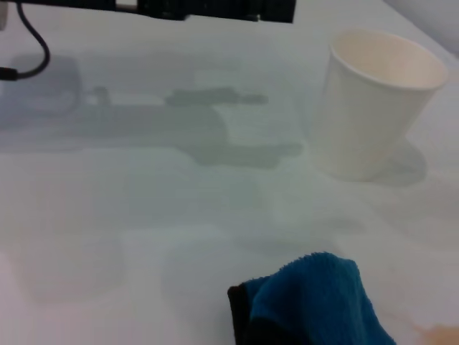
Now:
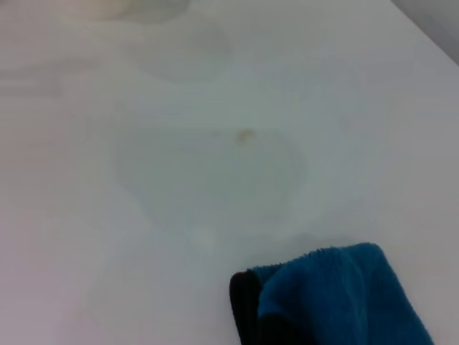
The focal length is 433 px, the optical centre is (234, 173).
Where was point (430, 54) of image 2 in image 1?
out of view
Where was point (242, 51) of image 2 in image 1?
out of view
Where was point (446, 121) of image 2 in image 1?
out of view
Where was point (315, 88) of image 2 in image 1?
out of view
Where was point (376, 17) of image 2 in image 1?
out of view
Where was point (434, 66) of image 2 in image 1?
out of view
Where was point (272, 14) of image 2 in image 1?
out of view
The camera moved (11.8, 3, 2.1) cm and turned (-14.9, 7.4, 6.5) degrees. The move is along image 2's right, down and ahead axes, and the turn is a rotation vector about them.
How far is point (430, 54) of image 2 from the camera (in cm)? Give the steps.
Match in image 1: out of view, so can't triangulate
Depth by eye ≈ 31.8 cm
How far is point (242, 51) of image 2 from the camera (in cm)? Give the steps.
Match in image 1: out of view, so can't triangulate
Depth by eye ≈ 28.3 cm
